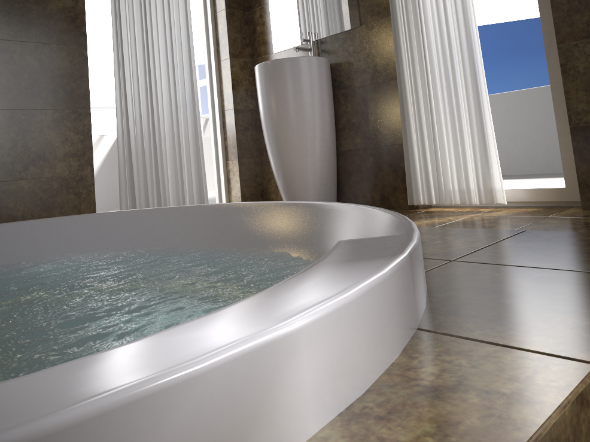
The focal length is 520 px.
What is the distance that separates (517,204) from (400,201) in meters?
0.61

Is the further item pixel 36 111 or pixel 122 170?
pixel 122 170

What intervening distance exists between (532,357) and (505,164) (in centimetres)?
489

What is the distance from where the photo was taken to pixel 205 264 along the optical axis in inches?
55.7

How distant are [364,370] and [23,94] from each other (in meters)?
2.65

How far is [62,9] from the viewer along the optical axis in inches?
105

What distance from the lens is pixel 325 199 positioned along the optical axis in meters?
3.05

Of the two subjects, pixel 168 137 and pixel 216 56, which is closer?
pixel 168 137

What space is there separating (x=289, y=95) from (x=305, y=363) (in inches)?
99.0

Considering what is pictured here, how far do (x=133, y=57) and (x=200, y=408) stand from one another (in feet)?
9.55

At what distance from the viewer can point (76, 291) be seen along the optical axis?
1248mm

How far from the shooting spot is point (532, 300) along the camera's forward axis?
2.33 feet

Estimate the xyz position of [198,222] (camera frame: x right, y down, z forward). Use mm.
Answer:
(-315, 3, 1741)

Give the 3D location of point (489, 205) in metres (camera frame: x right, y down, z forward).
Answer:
(0.98, -0.08, 2.65)

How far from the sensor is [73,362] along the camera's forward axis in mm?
400

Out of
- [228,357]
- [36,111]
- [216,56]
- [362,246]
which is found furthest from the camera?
[216,56]

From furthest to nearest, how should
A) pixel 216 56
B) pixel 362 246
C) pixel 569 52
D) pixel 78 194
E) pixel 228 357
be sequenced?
pixel 216 56
pixel 78 194
pixel 569 52
pixel 362 246
pixel 228 357

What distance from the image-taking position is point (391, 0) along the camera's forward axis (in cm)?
264

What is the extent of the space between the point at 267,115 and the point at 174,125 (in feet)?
2.09

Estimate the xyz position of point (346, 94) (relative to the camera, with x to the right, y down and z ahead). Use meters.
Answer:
(0.31, -0.75, 3.03)

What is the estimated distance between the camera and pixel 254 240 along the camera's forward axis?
1.58 m

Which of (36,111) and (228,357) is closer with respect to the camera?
(228,357)

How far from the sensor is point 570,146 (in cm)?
230
